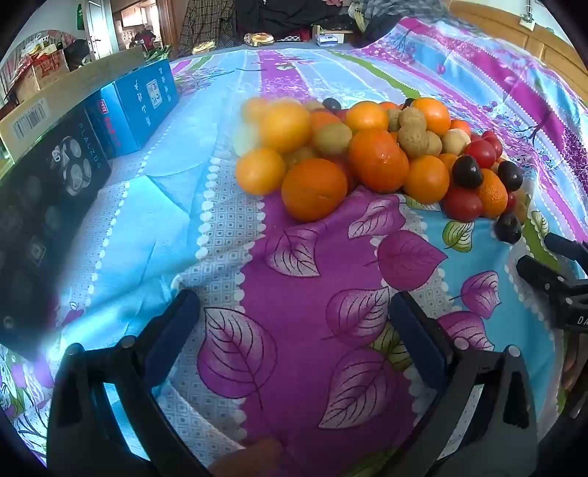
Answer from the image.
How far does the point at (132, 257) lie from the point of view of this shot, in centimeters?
roughly 11.5 cm
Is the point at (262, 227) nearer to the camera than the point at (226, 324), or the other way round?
the point at (226, 324)
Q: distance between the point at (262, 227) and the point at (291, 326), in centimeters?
roughly 6.1 cm
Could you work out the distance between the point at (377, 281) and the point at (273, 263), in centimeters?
roughly 5.6 cm
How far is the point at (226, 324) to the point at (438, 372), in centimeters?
roughly 9.0 cm
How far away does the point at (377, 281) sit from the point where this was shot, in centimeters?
roughly 11.1 cm
